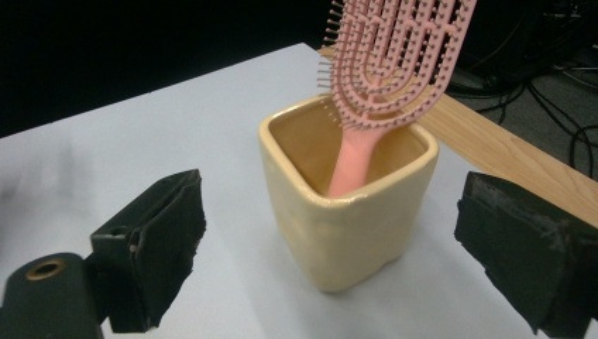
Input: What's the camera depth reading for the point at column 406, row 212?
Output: 0.179m
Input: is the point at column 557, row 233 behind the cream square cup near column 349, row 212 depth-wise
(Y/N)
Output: N
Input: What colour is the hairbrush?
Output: Pink
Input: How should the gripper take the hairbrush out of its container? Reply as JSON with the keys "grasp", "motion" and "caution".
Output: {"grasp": "hold the brush by its head or the exposed part of its handle", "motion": "lift it straight up until the handle clears the rim", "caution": "avoid bending the bristles or tipping the container"}
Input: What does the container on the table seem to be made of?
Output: Glazed ceramic
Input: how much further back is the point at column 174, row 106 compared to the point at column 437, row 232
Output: 0.151m
